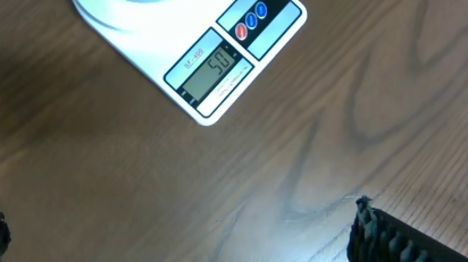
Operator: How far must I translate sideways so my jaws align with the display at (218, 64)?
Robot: 36 mm to the right
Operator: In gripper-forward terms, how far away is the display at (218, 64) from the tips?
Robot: around 248 mm
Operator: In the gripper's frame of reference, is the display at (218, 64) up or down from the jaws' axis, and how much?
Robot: 49 mm down
